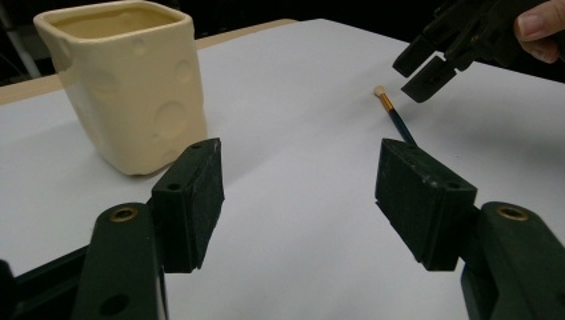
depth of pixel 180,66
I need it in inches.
Around 8.0 inches
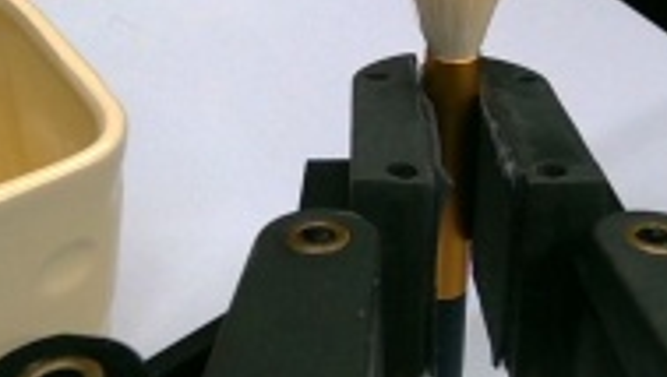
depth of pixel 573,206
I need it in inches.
Around 3.1 inches
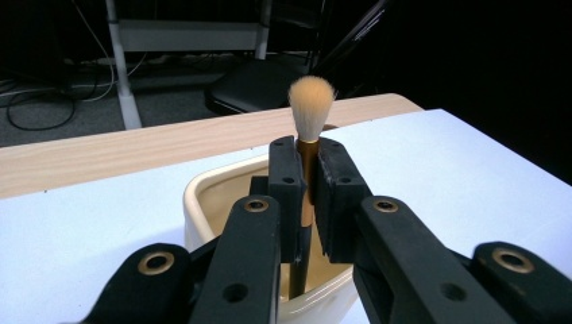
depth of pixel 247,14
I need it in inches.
Around 64.3 inches
